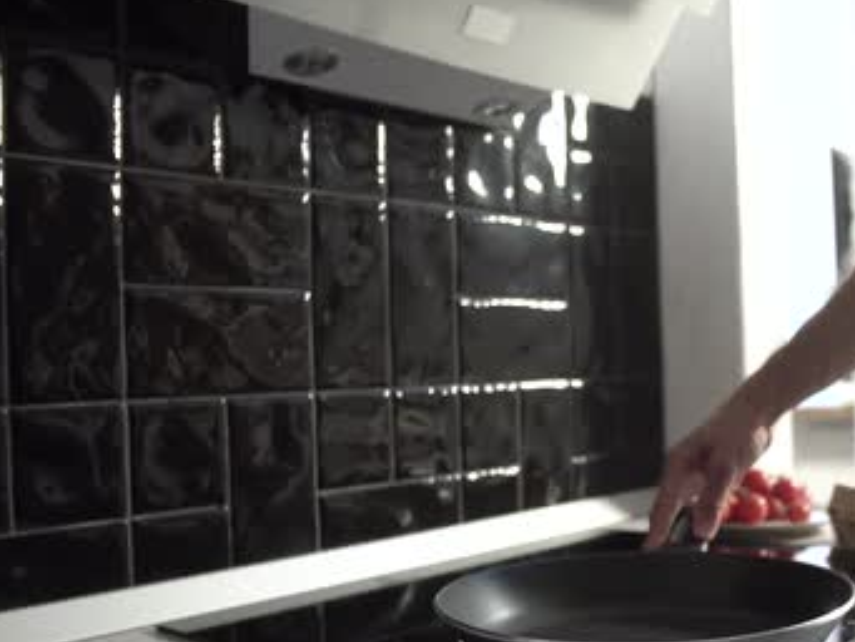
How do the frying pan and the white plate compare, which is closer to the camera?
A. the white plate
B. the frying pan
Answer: B. the frying pan
